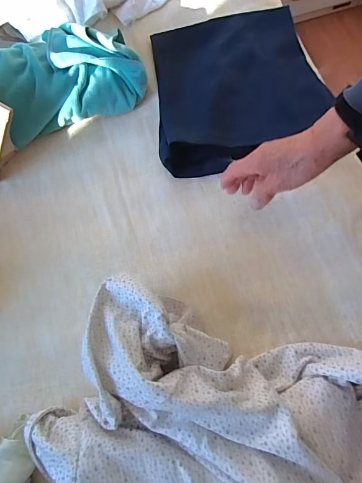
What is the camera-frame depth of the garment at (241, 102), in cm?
62.3
